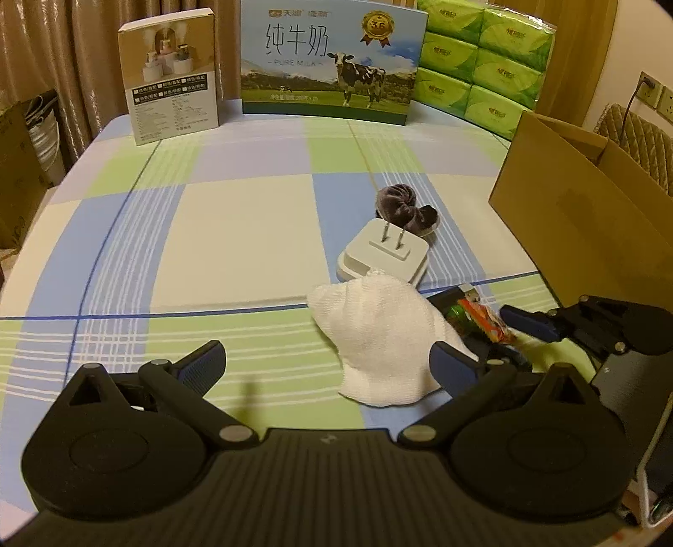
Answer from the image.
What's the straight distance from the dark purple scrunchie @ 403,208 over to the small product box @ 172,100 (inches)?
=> About 13.6 inches, straight-line.
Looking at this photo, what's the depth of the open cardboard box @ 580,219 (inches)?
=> Looks like 8.3 inches.
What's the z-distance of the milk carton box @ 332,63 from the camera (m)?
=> 0.392 meters or so.
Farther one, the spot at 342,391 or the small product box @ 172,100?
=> The more distant is the small product box @ 172,100.
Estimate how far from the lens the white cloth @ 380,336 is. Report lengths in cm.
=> Approximately 17.1 centimeters.
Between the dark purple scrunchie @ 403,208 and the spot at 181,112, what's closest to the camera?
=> the dark purple scrunchie @ 403,208
